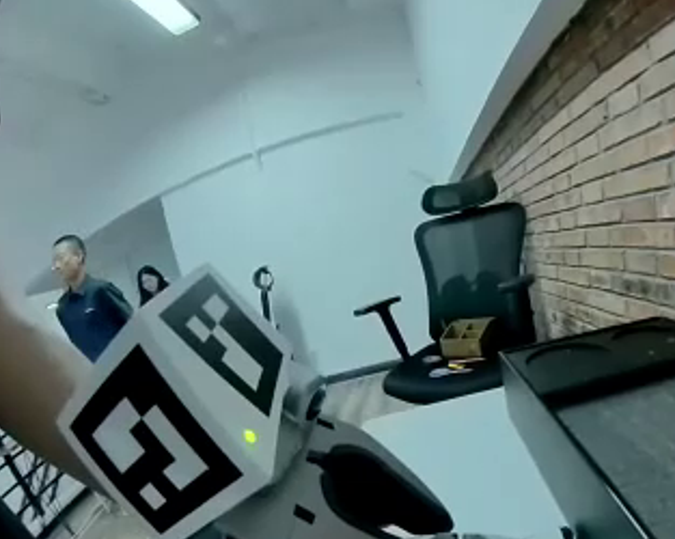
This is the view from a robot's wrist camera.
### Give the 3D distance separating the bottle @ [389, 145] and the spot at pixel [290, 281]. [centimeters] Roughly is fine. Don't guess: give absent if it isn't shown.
absent

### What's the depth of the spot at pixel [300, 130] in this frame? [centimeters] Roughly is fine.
276

